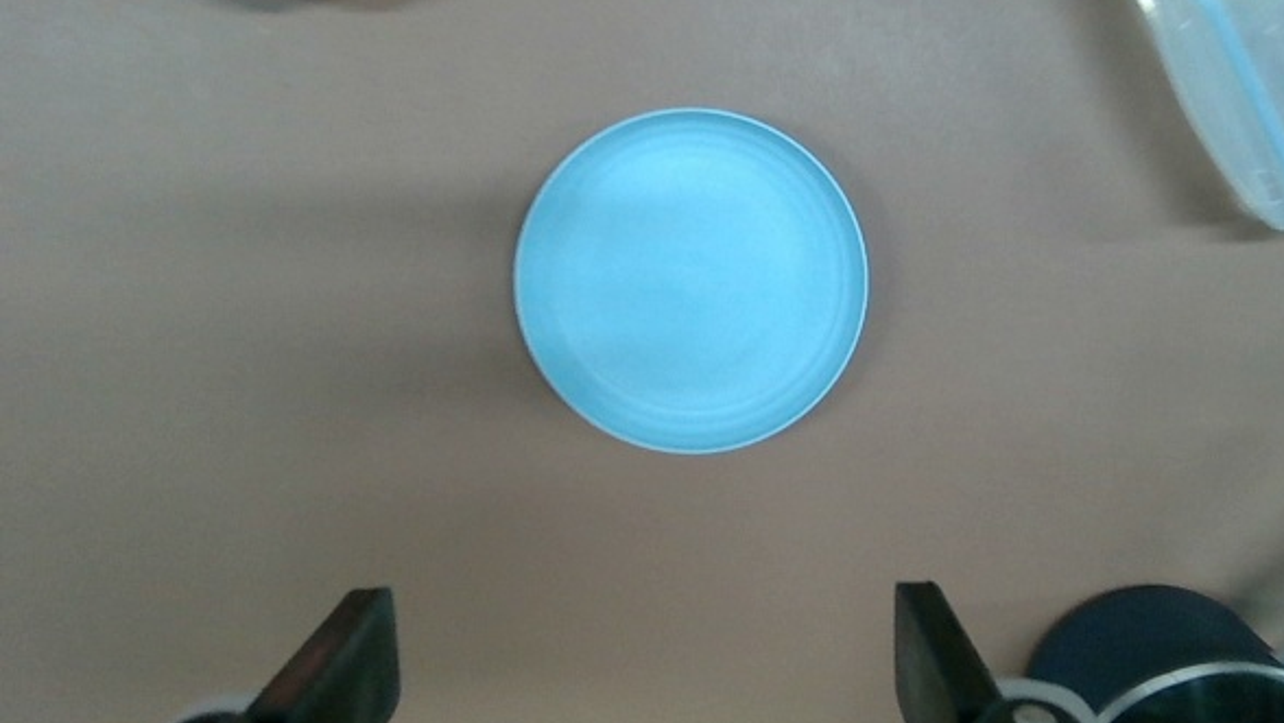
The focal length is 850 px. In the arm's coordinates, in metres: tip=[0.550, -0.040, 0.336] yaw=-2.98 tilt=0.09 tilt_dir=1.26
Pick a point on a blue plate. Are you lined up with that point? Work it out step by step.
Blue plate: at (691, 267)
Where the gripper would land: (703, 275)
Offset right in the picture ≈ -0.007 m
Offset up in the picture ≈ 0.004 m
Picture right, in the arm's axes = (cos(yaw), sin(yaw)) = (cos(-2.98), sin(-2.98)) = (-0.987, -0.161)
Picture up, in the arm's axes = (-sin(yaw), cos(yaw)) = (0.161, -0.987)
Move = offset right × picture right + offset up × picture up = -0.007 × (-0.987, -0.161) + 0.004 × (0.161, -0.987) = (0.008, -0.003) m
New position = tip + move = (0.550, -0.040) + (0.008, -0.003) = (0.558, -0.043) m
Length of the move = √(0.008² + (-0.003)²) = 0.009 m
Lined up (within 0.02 m)? 0.009 < 0.02, so yes
